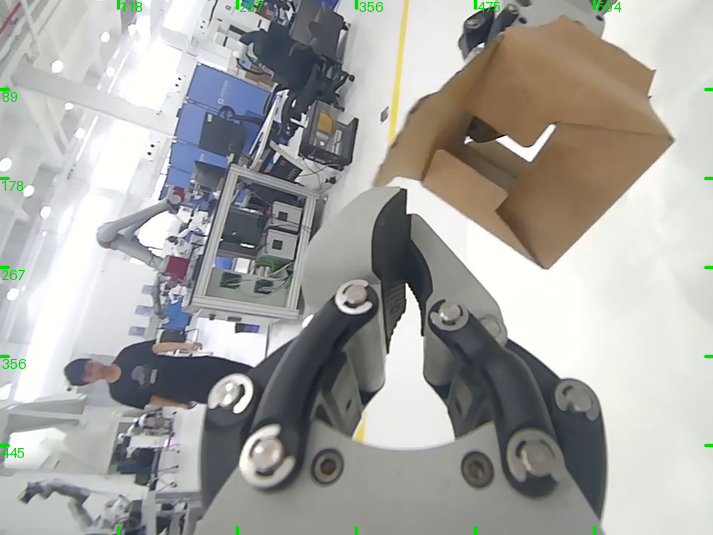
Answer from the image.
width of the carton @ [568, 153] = 93 mm
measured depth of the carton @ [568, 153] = 160 mm
